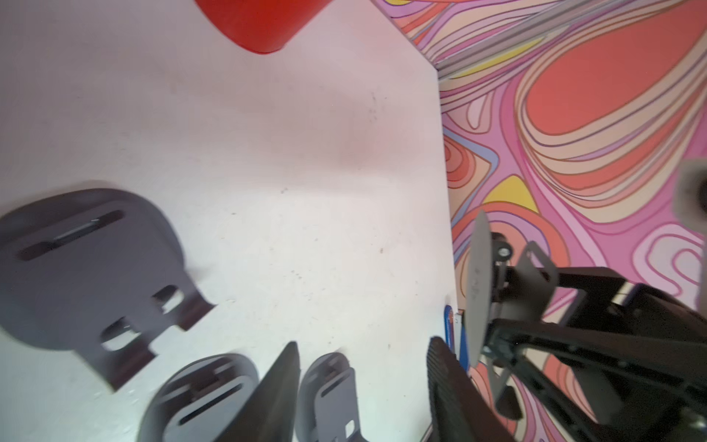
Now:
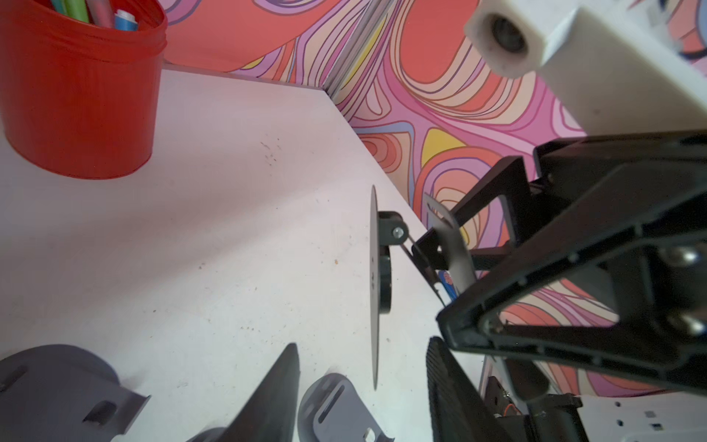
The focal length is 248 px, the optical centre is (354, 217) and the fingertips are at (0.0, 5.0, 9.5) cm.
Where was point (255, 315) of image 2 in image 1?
[306, 265]
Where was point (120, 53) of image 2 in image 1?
out of view
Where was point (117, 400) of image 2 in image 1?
[184, 290]
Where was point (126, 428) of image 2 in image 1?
[189, 327]
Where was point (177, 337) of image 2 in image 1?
[242, 251]
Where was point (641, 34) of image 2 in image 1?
out of view
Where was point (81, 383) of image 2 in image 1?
[161, 258]
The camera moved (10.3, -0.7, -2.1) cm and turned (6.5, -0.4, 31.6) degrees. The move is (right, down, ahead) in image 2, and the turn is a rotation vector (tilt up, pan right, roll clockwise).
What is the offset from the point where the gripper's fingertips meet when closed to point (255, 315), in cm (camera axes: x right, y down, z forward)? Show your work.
In image 1: (306, 265)
Lens distortion: small
With the camera's turn undone = (306, 265) rotated by (-6.5, 0.4, -31.6) degrees = (347, 312)
Parallax in x = 347 - 255 = 92 px
Pixels from centre = 347 - 354 = -7 px
Depth = (focal length × move right - pixels from centre × move ahead) / parallax = (248 × 10.3 - (-7) × (-2.1)) / 92 = (2554.4 - 14.7) / 92 = 2539.7 / 92 = 27.6 cm
Right of the camera ≈ -11.1 cm
Down from the camera ≈ 10.3 cm
From the fingertips = (right, down, depth) - fingertips = (-11.1, 10.3, 27.6) - (0.0, 5.0, 9.5) = (-11.1, 5.3, 18.1) cm
If I closed now, would that point be between the fingertips? no
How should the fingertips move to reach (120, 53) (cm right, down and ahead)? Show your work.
In image 1: out of view, so can't triangulate
Depth by eye ≈ 18.4 cm
Right of the camera ≈ -17.5 cm
Down from the camera ≈ -11.4 cm
From the fingertips = (right, down, depth) - fingertips = (-17.5, -11.4, 18.4) - (0.0, 5.0, 9.5) = (-17.5, -16.4, 8.9) cm
If I closed now, would that point be between the fingertips? no
